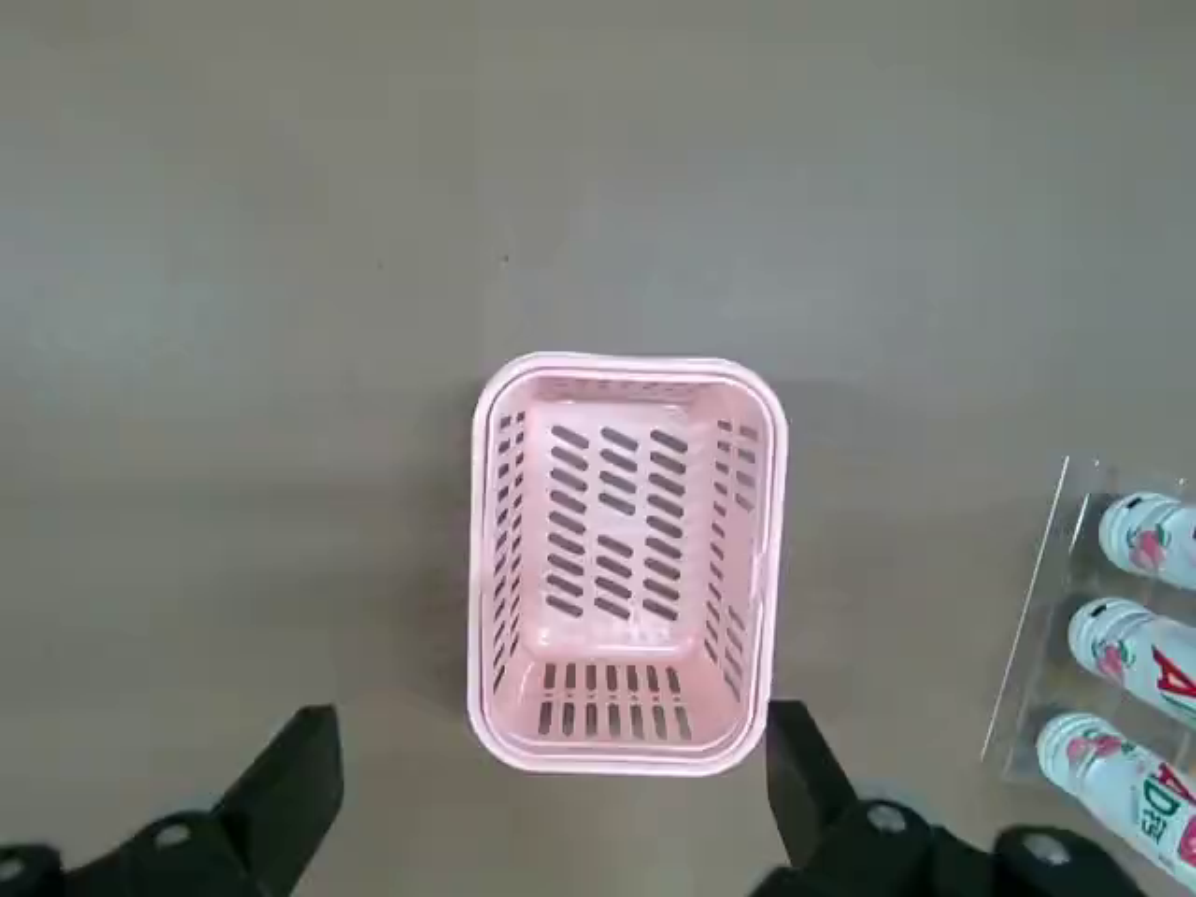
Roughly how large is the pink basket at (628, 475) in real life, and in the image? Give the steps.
Real size: about 27.3 cm
Opposite edges: (620, 773), (632, 358)
Apparent size = sqrt((632 - 620)^2 + (773 - 358)^2) = 415 px
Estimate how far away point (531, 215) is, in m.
0.591
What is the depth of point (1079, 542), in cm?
62.7
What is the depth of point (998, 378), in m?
0.611
